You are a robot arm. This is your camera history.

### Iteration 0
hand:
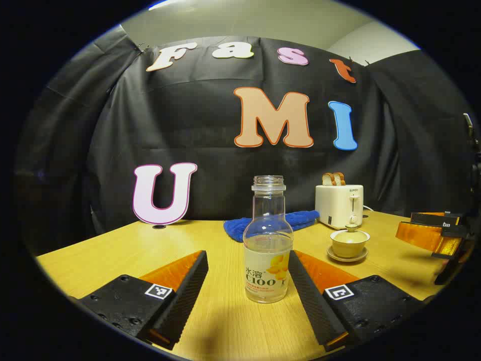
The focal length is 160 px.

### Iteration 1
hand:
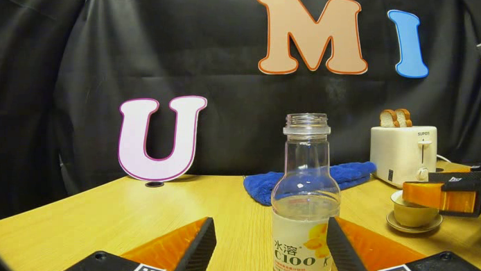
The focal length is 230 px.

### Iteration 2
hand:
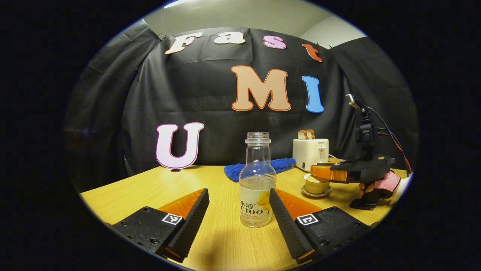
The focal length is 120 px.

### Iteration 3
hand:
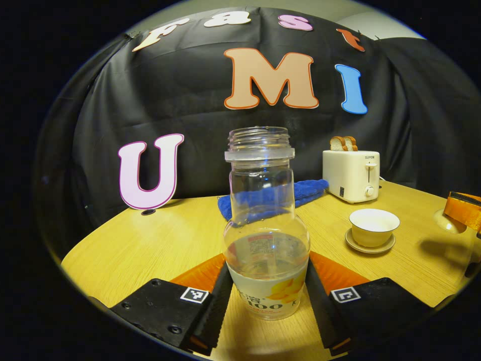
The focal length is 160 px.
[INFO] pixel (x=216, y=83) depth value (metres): 0.481
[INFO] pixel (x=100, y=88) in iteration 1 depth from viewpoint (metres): 0.676
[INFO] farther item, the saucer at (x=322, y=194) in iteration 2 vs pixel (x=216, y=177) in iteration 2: pixel (x=216, y=177) in iteration 2
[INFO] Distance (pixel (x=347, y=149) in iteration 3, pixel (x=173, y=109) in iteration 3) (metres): 0.623
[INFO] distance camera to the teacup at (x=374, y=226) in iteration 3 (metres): 0.167
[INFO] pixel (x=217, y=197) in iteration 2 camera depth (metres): 0.285
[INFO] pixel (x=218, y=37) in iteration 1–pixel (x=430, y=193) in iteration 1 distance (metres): 0.685
